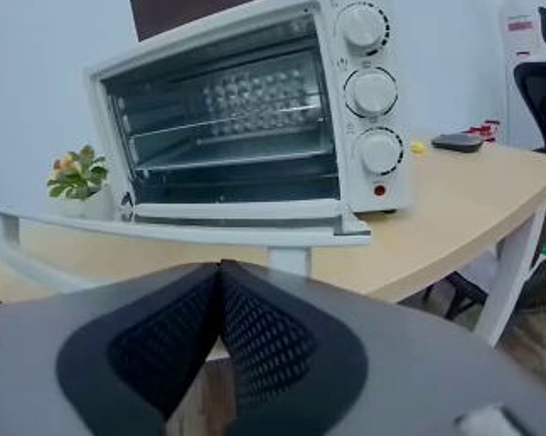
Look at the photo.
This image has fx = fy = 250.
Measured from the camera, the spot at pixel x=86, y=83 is 27.6 cm away.
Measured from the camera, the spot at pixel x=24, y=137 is 87.2 cm away.
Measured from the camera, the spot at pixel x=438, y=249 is 24.9 cm away.
